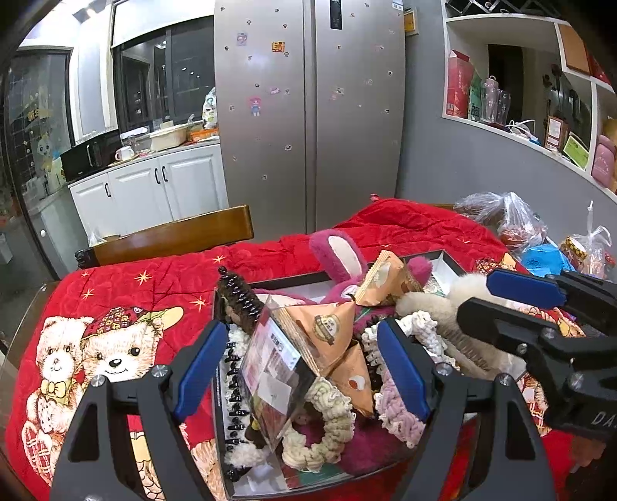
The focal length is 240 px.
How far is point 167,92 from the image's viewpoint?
1286 mm

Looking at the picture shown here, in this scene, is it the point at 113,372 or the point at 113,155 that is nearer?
the point at 113,372

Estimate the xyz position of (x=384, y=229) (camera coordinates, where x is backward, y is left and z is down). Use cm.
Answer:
(-39.2, -14.2, -4.9)

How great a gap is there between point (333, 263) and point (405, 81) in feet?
3.793

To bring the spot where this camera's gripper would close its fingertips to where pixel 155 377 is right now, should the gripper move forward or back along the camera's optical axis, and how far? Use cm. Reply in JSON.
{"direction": "back", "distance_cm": 6.5}

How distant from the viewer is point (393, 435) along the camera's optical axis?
0.407 ft

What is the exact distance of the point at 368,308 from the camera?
18.8 centimetres

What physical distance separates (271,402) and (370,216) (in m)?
0.374

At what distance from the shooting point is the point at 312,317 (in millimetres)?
152

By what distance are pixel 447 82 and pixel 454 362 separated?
108.8cm

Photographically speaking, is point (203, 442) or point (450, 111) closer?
point (203, 442)

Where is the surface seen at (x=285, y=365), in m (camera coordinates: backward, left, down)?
(-0.114, 0.008, 0.056)

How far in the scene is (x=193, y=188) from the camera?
138.3cm

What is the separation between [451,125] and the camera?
736 mm

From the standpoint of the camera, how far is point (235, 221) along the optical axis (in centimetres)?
45.6

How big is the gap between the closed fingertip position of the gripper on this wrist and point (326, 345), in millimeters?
29

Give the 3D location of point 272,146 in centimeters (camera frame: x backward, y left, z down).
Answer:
(-97.1, 13.2, -49.9)

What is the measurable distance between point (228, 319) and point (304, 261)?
15.8 cm

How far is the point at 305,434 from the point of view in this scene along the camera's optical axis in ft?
0.419

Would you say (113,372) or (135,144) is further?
(135,144)

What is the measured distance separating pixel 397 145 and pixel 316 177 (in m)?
0.462

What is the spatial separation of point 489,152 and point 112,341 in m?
1.103

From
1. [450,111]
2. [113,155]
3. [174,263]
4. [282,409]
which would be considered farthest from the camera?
[113,155]

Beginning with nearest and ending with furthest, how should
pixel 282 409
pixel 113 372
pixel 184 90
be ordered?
pixel 282 409 → pixel 113 372 → pixel 184 90

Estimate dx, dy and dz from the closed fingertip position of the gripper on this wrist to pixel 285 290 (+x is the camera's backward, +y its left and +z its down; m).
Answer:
(-0.128, 0.019, 0.001)

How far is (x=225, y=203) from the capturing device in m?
1.502

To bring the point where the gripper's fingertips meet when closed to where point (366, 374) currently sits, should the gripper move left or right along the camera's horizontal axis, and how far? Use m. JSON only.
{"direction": "right", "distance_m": 0.045}
